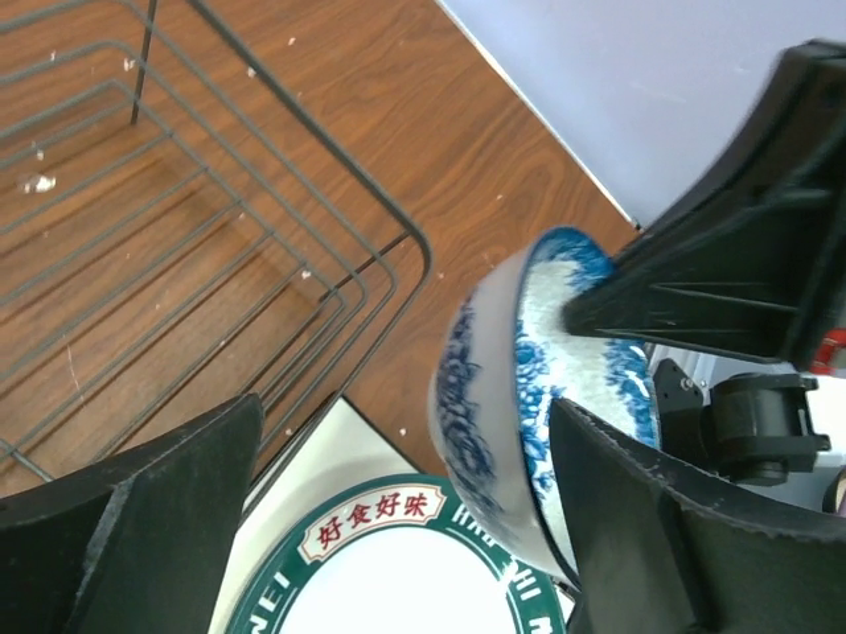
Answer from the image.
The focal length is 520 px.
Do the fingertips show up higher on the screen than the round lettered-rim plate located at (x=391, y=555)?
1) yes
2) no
1
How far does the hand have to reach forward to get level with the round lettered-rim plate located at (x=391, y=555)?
1.2 centimetres
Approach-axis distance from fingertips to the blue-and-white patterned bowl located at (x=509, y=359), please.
0.7 centimetres
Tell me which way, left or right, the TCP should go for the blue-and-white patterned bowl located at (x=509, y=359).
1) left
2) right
2
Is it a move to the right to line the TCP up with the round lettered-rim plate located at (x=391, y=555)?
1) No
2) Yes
1
